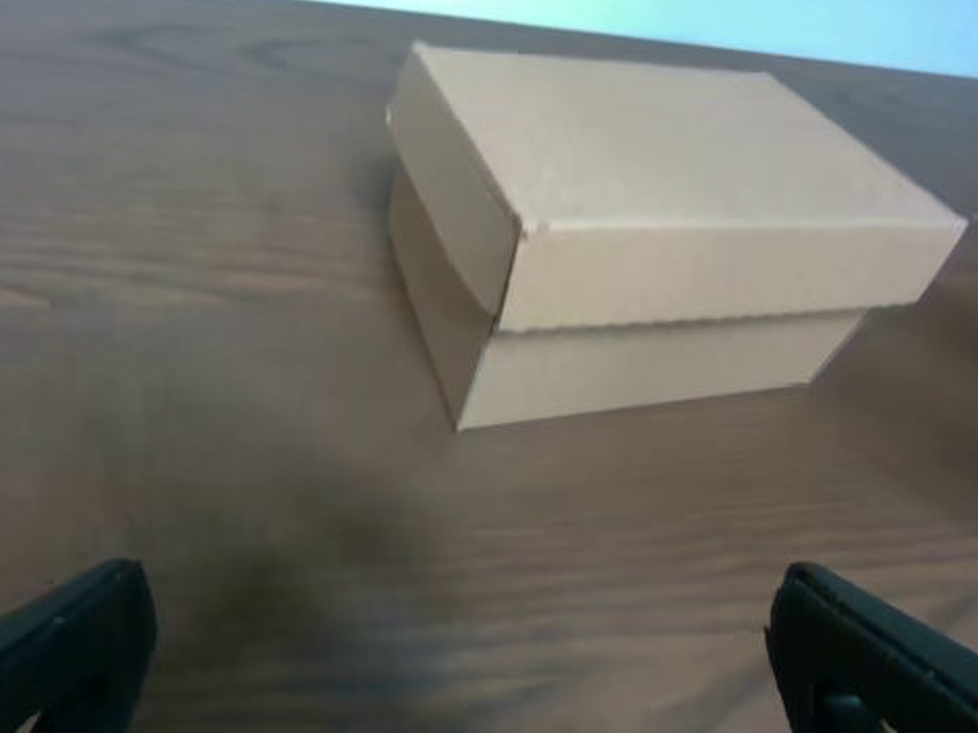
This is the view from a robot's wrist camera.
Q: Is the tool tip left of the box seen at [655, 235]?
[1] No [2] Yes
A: 2
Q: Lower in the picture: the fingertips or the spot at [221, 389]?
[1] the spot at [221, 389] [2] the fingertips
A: 2
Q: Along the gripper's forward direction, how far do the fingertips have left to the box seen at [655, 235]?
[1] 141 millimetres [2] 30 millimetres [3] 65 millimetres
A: 1
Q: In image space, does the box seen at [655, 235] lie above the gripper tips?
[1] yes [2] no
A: 1
